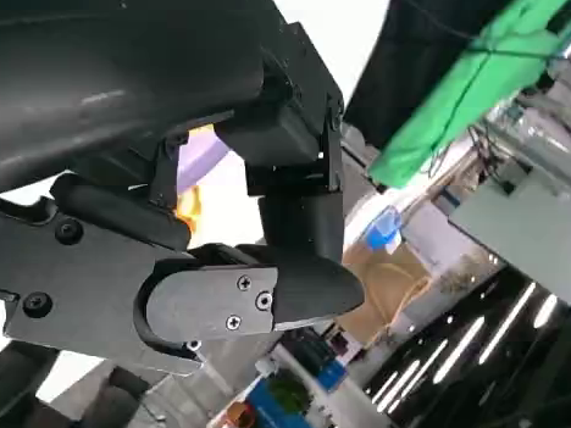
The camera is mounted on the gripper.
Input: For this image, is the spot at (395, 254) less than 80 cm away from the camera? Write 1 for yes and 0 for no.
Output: 0
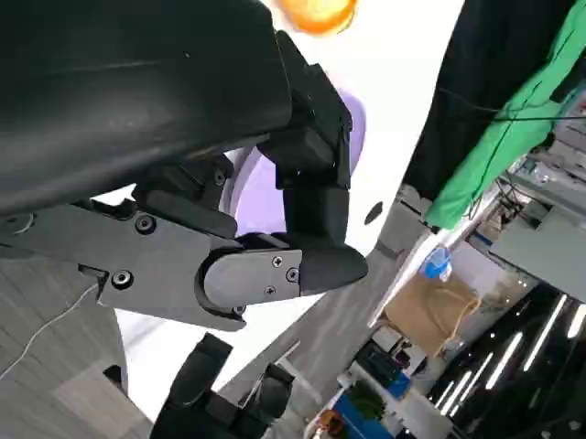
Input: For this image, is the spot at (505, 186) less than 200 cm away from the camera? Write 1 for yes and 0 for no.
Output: 1
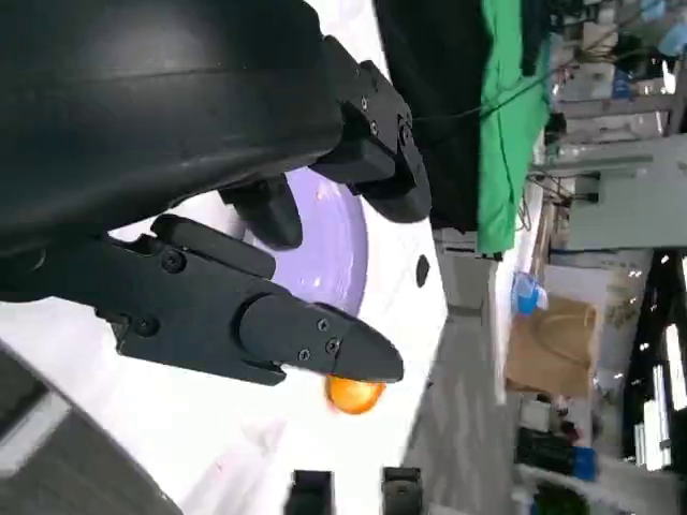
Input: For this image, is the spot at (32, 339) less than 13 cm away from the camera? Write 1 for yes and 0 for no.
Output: 0
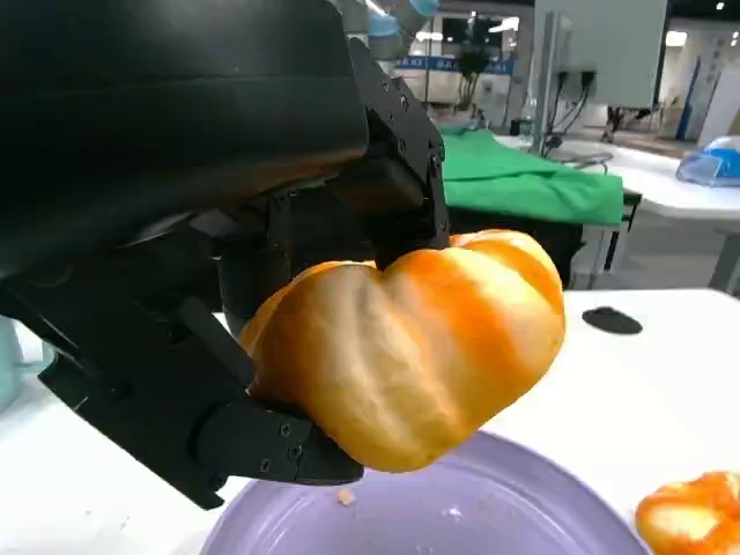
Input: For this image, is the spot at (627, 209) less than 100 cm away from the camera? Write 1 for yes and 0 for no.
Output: 1
